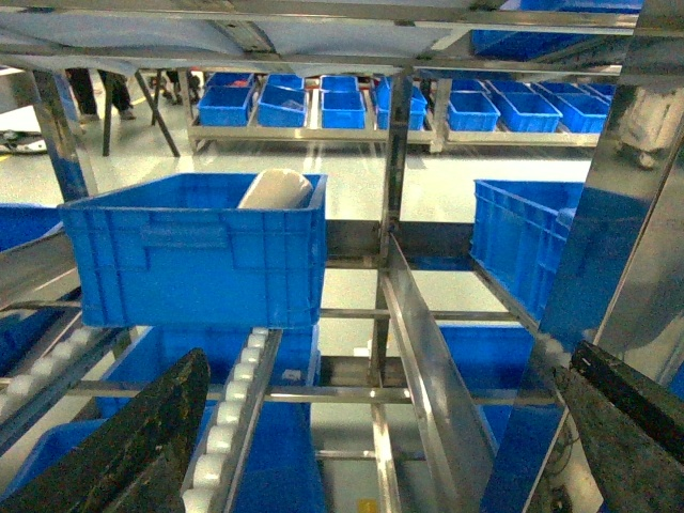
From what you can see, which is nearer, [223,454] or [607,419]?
[607,419]

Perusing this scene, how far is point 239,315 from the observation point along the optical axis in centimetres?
55.7

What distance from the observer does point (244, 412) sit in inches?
17.22

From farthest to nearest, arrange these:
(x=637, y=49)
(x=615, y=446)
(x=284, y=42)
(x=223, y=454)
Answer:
(x=284, y=42) → (x=223, y=454) → (x=637, y=49) → (x=615, y=446)

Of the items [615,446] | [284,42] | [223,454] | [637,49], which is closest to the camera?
[615,446]

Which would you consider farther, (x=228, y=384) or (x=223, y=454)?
(x=228, y=384)

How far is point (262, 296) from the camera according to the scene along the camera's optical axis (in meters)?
0.55

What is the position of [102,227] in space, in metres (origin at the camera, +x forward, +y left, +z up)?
(0.511, 0.296, 0.049)

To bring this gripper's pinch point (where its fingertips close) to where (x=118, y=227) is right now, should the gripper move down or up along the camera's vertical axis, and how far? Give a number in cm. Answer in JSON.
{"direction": "up", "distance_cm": 7.2}

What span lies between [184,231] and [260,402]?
21.9 cm

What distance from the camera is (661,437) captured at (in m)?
0.07

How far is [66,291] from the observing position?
80.4 cm

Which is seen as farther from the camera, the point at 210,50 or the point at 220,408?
the point at 210,50

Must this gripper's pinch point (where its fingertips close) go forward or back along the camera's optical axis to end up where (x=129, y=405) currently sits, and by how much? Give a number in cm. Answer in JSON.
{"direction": "back", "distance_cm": 2.1}

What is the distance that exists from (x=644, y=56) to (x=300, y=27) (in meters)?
0.32

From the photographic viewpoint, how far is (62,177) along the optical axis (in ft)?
2.86

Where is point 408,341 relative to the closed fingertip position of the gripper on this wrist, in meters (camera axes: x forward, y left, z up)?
(0.511, -0.071, -0.080)

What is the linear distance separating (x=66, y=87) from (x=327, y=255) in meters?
0.60

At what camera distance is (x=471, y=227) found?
0.93 meters

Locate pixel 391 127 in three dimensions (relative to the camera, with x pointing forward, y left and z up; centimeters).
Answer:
(86.0, -7.8, 28.0)

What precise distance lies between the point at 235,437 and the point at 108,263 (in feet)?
0.92

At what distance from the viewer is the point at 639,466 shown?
0.258 ft

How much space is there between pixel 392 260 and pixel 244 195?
1.108 ft

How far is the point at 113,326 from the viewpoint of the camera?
1.797ft

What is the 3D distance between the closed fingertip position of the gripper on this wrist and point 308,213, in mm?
434

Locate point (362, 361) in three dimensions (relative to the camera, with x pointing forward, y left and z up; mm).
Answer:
(1257, -30, -270)

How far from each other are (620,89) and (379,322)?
93.9 cm
